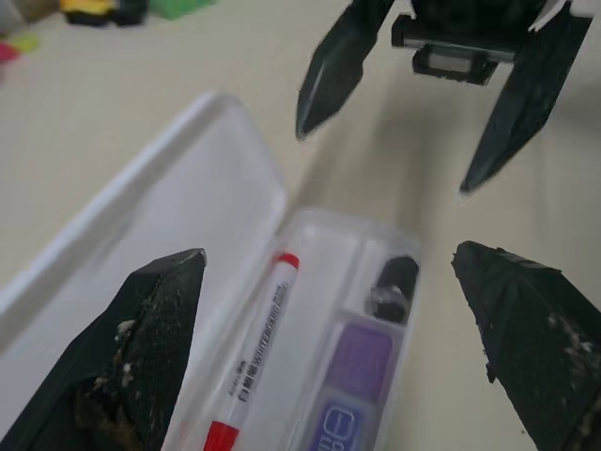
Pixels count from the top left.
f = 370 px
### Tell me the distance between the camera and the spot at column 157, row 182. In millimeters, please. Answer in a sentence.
The spot at column 157, row 182 sits about 157 mm away.

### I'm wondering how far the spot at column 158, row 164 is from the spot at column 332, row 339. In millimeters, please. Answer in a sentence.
It's about 126 mm.

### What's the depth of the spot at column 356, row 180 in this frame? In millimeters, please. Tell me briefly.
Looks like 282 mm.

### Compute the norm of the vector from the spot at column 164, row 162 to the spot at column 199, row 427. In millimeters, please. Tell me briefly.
About 127 mm.

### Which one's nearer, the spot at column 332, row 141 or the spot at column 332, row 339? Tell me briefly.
The spot at column 332, row 339, I think.

